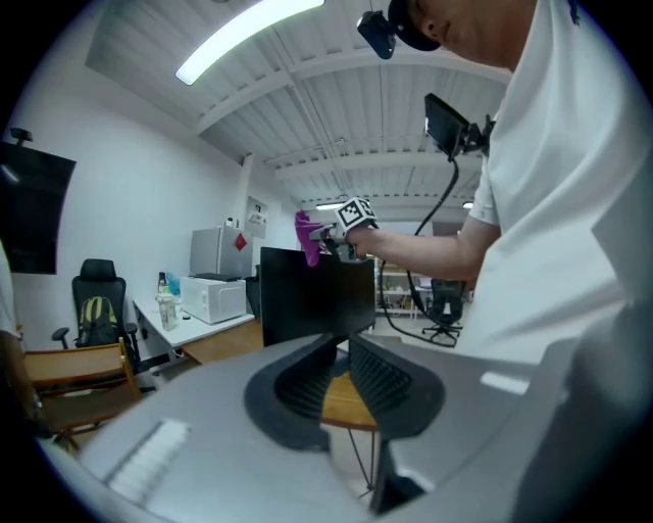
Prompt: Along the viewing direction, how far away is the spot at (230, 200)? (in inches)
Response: 72.4 in.

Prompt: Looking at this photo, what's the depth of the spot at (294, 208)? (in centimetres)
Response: 359.0 cm.

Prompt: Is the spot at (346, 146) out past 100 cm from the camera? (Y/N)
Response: Y.

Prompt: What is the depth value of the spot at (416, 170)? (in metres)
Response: 2.222 m.

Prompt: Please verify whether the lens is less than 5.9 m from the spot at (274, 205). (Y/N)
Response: Y.

